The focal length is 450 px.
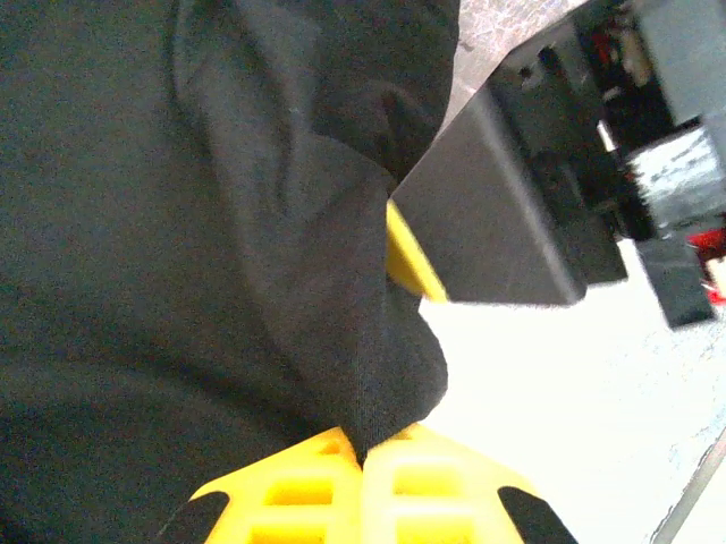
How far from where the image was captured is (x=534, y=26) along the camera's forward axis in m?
0.22

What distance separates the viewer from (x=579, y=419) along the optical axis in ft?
0.68

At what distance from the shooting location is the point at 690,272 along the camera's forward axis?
8.5 centimetres

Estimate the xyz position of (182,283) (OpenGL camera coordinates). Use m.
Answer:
(-0.074, -0.005, -0.187)

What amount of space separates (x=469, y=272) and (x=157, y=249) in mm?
131

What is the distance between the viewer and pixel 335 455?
0.249 feet

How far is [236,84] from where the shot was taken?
197 millimetres

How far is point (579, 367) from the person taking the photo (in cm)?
21.0

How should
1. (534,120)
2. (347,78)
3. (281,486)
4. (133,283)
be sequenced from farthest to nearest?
(347,78) → (133,283) → (534,120) → (281,486)

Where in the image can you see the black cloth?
[340,283]

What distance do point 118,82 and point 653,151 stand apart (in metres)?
0.20

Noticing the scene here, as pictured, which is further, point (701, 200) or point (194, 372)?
point (194, 372)

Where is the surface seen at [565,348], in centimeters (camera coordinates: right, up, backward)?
(9.8, -3.5, -20.9)

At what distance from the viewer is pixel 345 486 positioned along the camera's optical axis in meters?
0.07

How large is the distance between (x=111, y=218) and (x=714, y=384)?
0.30 m

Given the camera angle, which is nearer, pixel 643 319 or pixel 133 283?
pixel 133 283

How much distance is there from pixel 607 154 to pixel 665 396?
178 mm

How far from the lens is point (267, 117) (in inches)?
7.74
